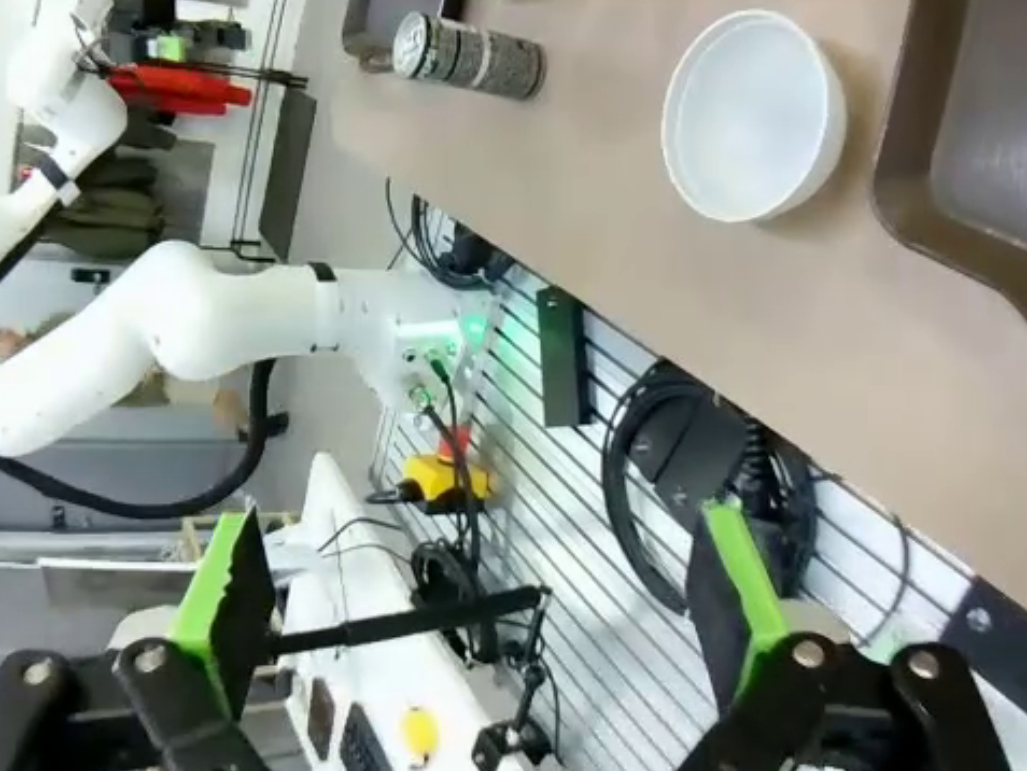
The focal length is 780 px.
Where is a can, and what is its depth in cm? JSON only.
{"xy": [442, 50], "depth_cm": 58.2}
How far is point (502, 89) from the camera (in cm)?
62.2
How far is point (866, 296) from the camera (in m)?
0.36
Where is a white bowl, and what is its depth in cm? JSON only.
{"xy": [752, 130], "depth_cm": 42.9}
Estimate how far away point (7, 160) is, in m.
3.49
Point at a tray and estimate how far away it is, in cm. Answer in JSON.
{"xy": [1010, 147], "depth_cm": 28.8}
